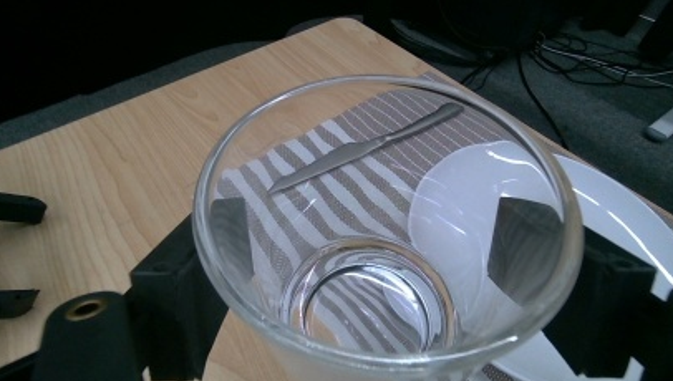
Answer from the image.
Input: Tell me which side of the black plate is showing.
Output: The plate is white, not black.
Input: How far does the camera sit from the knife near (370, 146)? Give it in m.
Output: Approx. 0.125 m.
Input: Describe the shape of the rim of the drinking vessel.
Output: The rim is round, looking like an oval from this angle.
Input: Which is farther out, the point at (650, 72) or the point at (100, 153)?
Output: The point at (650, 72).
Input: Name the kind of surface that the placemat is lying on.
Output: A light wooden tabletop
